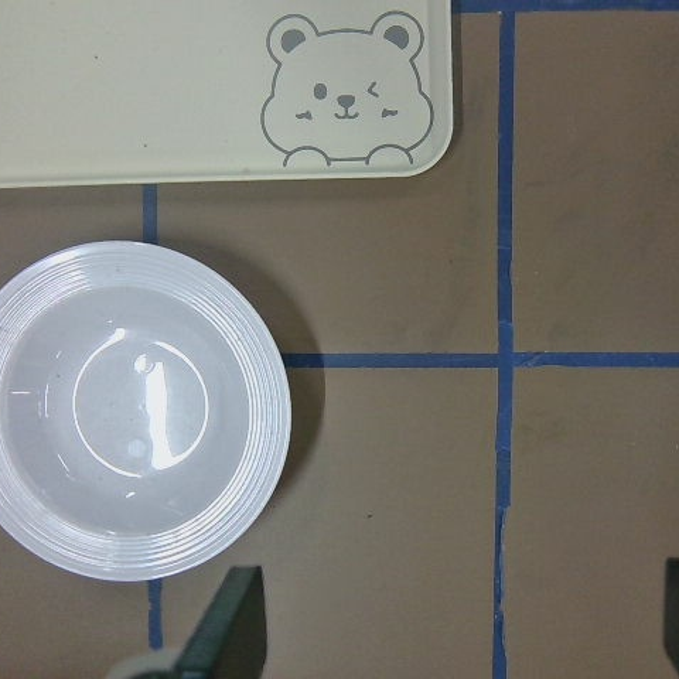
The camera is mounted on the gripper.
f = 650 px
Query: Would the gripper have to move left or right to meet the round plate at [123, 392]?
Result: Left.
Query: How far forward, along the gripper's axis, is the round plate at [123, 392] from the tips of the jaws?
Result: 11.4 in.
